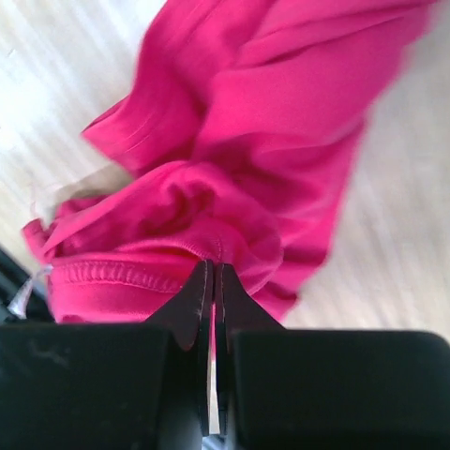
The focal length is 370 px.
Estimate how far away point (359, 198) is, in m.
0.225
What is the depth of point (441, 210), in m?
0.220
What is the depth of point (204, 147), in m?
0.188
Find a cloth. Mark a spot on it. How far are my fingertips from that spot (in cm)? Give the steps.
Where the fingertips would meet: pixel (214, 269), depth ≈ 14.9 cm
Cloth: pixel (235, 131), depth ≈ 16.7 cm
Ahead = object depth - fingertip depth = 16.7 - 14.9 = 1.8 cm
Right of the fingertips ≈ 0.9 cm
Down from the fingertips ≈ -6.0 cm
Total distance = sqrt(ahead^2 + right^2 + down^2) = sqrt(1.8^2 + 0.9^2 + (-6.0)^2) = 6.3 cm
